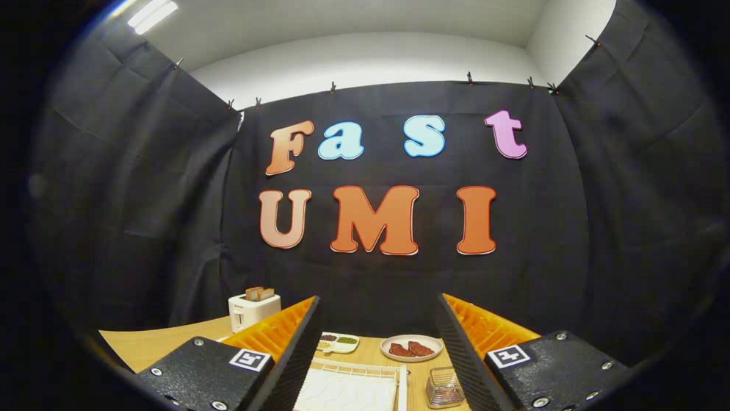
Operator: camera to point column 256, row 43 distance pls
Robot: 1.780 m, roughly.
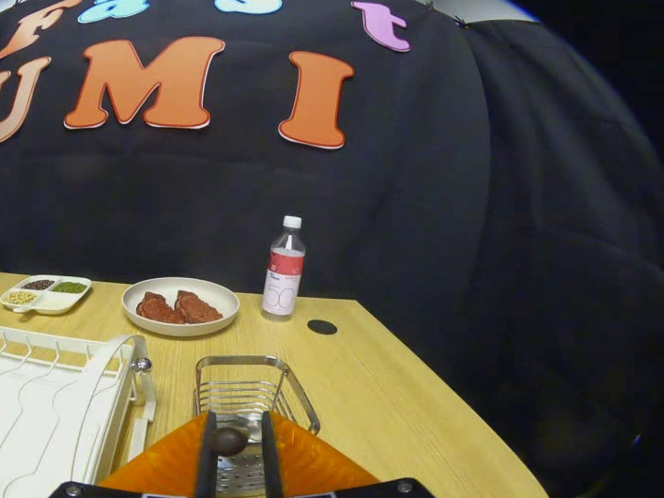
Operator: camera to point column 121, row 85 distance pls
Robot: 0.457 m, roughly.
